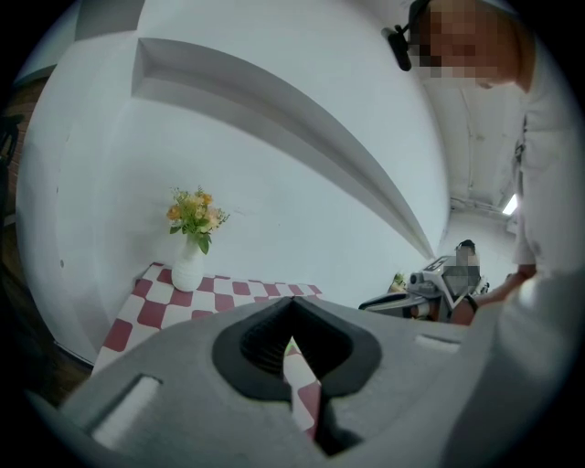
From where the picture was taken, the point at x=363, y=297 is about 120.4 cm away.
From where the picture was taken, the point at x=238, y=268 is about 56.0 cm away.
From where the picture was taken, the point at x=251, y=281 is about 60.0 cm away.
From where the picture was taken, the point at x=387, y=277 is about 136.6 cm away.
